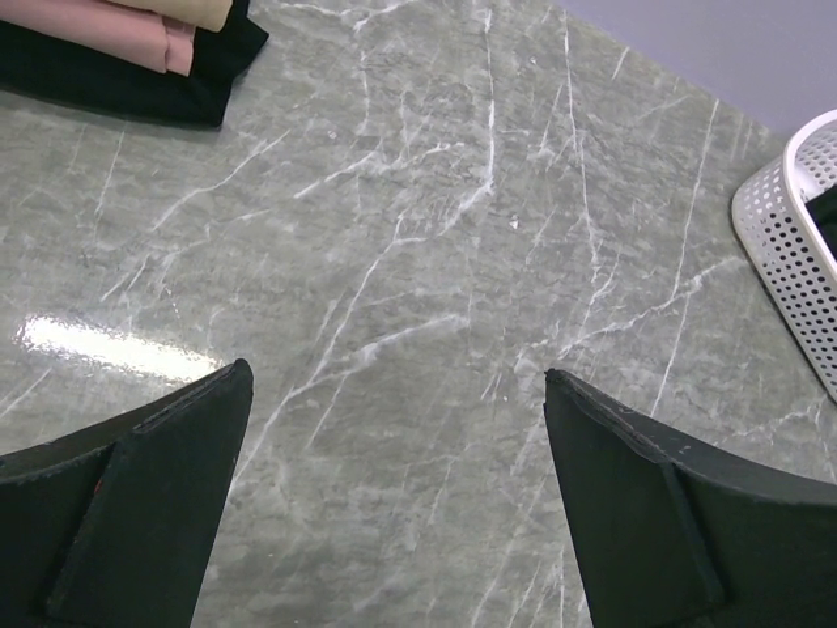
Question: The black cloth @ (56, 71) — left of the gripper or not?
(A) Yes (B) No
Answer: (A)

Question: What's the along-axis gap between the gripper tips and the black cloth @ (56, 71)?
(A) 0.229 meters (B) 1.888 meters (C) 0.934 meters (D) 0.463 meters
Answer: (A)

